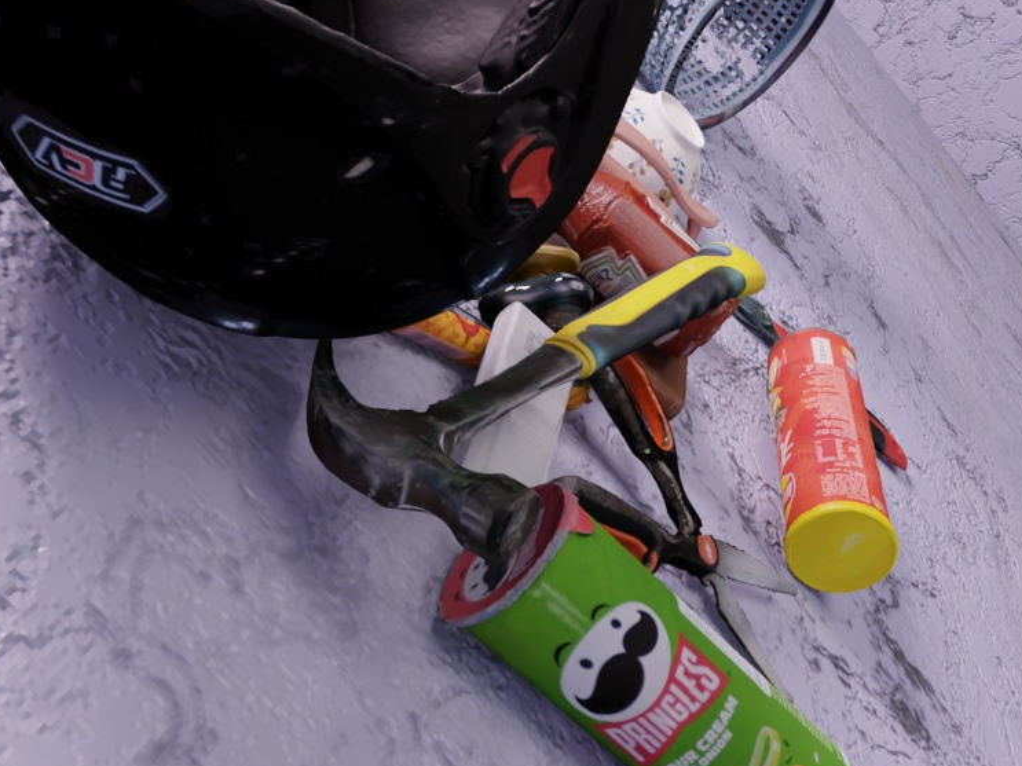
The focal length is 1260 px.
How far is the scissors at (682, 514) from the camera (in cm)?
68.0
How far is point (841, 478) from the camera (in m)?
0.84
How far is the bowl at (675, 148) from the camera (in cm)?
100.0
